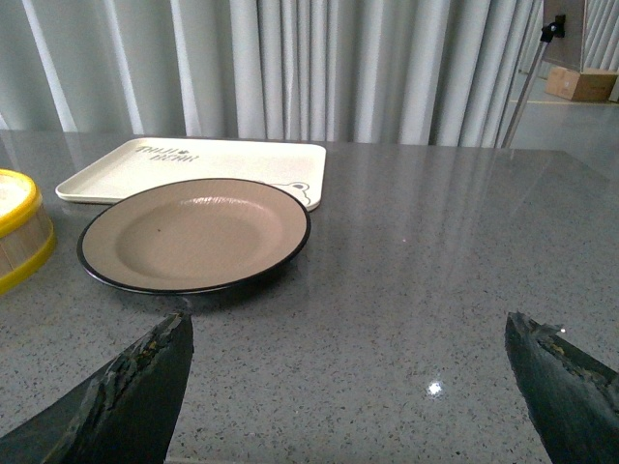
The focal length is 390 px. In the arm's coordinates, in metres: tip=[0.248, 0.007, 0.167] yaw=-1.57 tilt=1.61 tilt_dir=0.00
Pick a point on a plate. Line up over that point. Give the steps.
Plate: pixel (198, 236)
Where the gripper would land: below the image
Gap right in the image ~ -0.131 m
Gap up in the image ~ 0.293 m
Image right, in the arm's axes = (cos(yaw), sin(yaw)) = (cos(-1.57), sin(-1.57)) = (0.001, -1.000)
Image up, in the arm's axes = (-sin(yaw), cos(yaw)) = (1.000, 0.001)
Move = gap right * image right + gap up * image up = -0.131 * (0.001, -1.000) + 0.293 * (1.000, 0.001) = (0.293, 0.131) m
Goal = tip + move = (0.248, 0.007) + (0.293, 0.131) = (0.541, 0.138) m
Length of the move = sqrt(0.293**2 + 0.131**2) = 0.321 m
Lined up before the move (within 0.02 m)? 0.321 >= 0.02, so no
